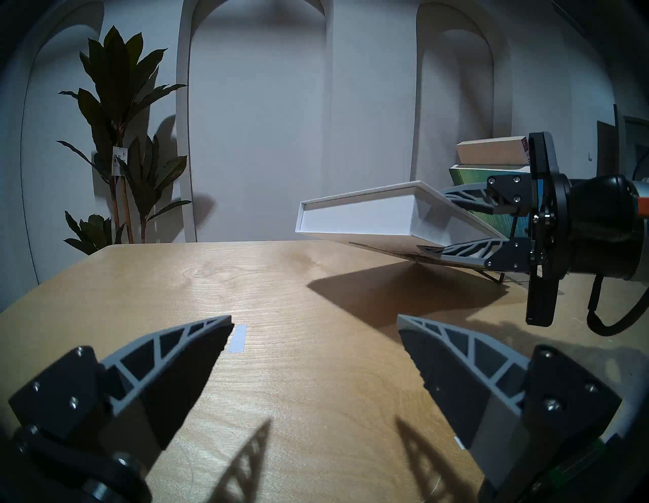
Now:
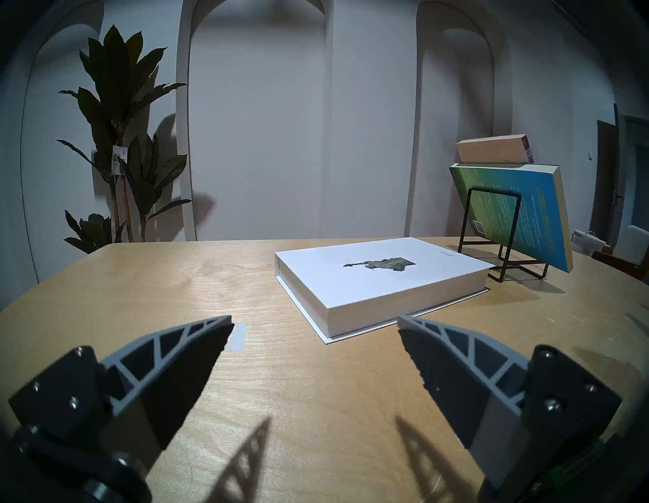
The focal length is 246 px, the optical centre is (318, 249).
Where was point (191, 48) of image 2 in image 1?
[191, 49]
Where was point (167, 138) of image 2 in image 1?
[168, 139]
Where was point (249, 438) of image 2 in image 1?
[249, 441]
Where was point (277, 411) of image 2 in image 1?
[277, 413]
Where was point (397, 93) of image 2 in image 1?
[397, 94]
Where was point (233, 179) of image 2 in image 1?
[233, 180]
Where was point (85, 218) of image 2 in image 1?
[85, 219]
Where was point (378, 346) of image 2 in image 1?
[378, 348]
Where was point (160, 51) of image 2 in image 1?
[160, 52]
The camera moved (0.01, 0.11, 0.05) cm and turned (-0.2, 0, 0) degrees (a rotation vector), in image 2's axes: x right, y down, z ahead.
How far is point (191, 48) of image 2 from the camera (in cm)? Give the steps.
In image 1: (191, 49)
Lens distortion: too large to triangulate
Depth by eye ≈ 118.3 cm
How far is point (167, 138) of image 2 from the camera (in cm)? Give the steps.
In image 1: (168, 139)
Lens distortion: too large to triangulate
Depth by eye ≈ 114.2 cm
